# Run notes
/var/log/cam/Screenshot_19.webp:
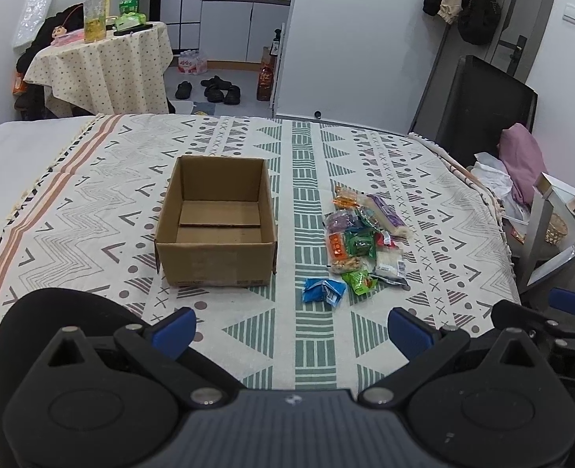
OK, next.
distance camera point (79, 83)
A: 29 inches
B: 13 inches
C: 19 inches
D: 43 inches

A

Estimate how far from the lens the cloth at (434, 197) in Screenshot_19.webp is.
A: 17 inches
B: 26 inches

B

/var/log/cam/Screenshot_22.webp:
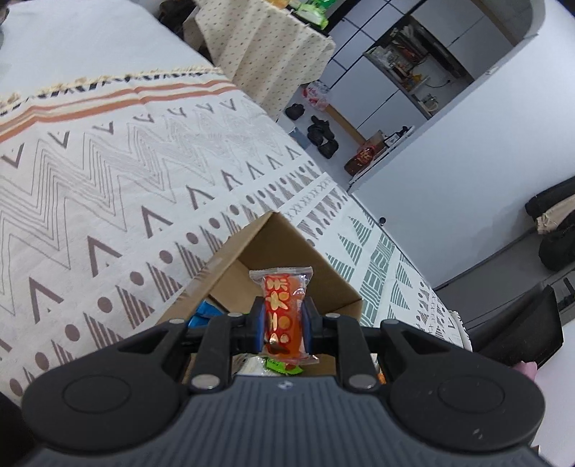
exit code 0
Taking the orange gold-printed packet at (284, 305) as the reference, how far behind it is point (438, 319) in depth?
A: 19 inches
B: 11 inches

A

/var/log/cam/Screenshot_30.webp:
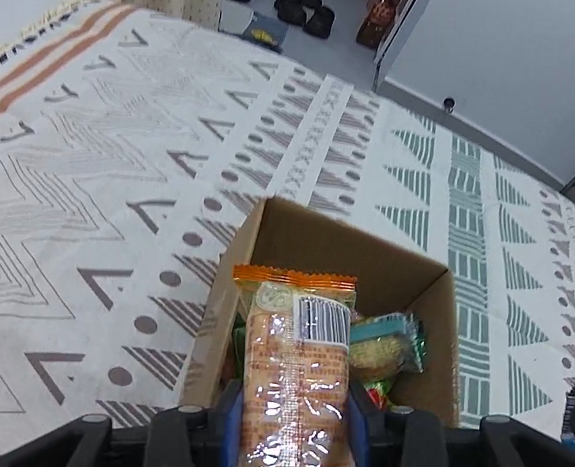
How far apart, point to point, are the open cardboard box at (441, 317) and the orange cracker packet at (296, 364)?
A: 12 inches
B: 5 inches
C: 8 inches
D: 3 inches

C

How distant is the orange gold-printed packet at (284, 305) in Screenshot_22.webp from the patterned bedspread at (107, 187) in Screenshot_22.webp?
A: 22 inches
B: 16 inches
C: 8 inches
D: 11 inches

D

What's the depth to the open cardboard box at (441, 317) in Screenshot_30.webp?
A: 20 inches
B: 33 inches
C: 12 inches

C

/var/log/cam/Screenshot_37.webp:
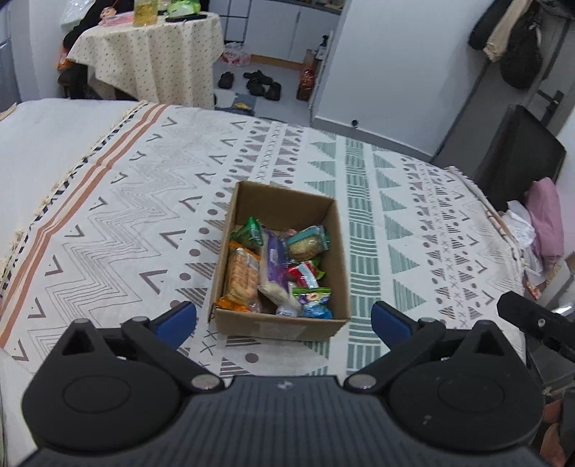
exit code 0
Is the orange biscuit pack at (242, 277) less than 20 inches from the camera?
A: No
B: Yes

B

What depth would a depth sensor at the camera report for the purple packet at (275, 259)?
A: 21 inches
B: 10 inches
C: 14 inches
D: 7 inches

C

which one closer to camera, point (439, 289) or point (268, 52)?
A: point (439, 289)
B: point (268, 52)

A

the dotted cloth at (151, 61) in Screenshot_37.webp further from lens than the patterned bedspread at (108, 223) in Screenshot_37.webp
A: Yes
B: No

A

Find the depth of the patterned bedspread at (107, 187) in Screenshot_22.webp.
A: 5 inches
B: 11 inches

B

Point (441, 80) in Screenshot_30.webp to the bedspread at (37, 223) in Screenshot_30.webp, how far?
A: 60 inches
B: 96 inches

A

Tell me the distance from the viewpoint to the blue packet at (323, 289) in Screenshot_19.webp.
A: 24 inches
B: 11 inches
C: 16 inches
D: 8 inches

C

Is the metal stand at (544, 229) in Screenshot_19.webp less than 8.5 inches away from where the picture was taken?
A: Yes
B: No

B

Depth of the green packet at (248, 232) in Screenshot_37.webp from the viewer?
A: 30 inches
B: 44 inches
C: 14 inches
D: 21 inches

C

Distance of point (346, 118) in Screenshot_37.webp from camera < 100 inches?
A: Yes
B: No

A

